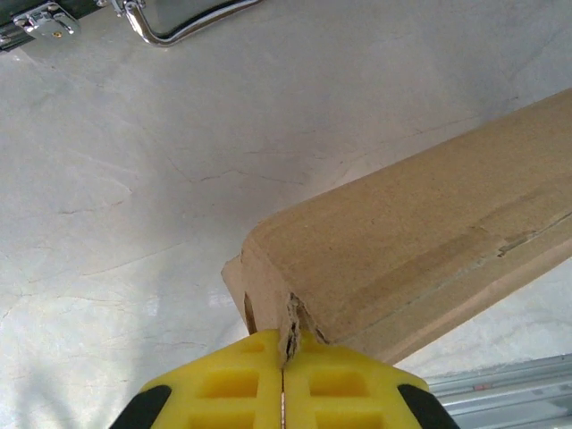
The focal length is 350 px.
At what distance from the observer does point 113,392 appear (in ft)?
1.026

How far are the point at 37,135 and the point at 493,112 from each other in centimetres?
37.8

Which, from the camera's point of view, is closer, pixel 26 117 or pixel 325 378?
pixel 325 378

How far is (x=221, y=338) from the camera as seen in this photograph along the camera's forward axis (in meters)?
0.318

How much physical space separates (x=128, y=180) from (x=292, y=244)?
0.205 meters

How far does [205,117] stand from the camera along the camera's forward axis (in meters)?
0.274

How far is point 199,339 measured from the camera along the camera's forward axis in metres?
0.315

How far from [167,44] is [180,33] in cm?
1.2

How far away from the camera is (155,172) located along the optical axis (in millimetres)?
277

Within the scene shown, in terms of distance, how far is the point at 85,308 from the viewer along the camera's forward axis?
0.956ft

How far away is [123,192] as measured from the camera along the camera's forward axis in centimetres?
27.6

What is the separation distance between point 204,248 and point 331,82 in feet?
0.565

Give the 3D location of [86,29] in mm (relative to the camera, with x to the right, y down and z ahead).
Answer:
(-139, -133, 248)

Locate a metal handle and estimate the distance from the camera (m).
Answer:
[185,32], 0.252 m

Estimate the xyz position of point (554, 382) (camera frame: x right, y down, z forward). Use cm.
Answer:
(30.8, 18.8, 39.2)

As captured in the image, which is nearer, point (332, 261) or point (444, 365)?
point (332, 261)

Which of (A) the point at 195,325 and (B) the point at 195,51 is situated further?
(A) the point at 195,325

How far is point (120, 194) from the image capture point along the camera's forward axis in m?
0.276
